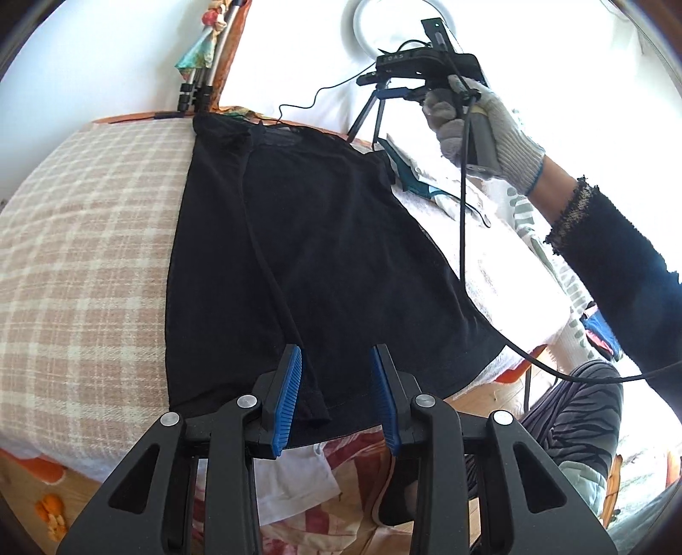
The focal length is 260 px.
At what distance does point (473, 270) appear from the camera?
1.181 feet

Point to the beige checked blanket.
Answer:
[85,239]

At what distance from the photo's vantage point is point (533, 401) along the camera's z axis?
742mm

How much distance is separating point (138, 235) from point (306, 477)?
0.476m

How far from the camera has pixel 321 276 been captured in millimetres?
230

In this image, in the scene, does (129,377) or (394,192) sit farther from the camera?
(394,192)

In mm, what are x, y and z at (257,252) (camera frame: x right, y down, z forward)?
(-68, -25, 218)

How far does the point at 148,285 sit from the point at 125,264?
34 millimetres

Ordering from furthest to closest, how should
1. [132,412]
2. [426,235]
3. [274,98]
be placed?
[274,98] > [426,235] > [132,412]

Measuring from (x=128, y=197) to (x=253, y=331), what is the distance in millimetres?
218

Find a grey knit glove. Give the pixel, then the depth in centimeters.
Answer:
[517,142], 18.5 centimeters

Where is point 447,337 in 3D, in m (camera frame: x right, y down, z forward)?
(0.108, 0.055, 0.235)

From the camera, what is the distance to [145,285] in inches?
6.38

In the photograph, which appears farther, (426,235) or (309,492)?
(309,492)

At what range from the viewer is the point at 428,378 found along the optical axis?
0.199 meters

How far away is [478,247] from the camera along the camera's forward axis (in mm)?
428

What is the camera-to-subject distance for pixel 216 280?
18.6cm

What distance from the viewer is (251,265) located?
0.208 m

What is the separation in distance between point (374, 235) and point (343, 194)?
7.8 cm

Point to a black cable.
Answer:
(463,205)
